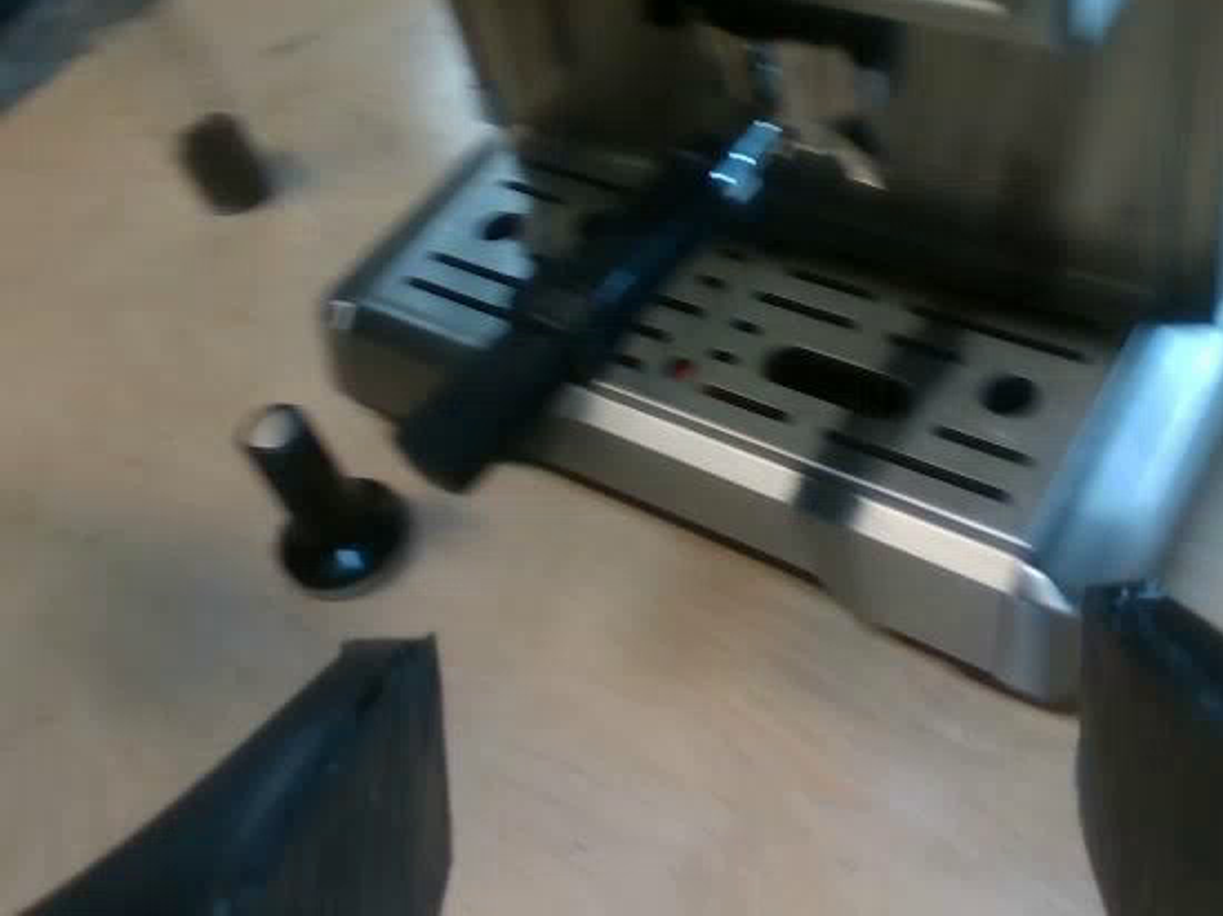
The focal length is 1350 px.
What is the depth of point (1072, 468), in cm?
42.2
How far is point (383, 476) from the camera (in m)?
0.55
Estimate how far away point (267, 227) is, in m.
0.67
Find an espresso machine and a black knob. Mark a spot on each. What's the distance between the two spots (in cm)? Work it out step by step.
Espresso machine: pixel (897, 194), depth ≈ 49.5 cm
Black knob: pixel (347, 528), depth ≈ 50.4 cm
Difference in the image plane ≈ 23.6 cm
Depth difference = 50.4 − 49.5 = 0.9 cm
Total distance = √(difference in the image plane² + depth difference²) = √(23.6² + 0.9²) = 23.6 cm
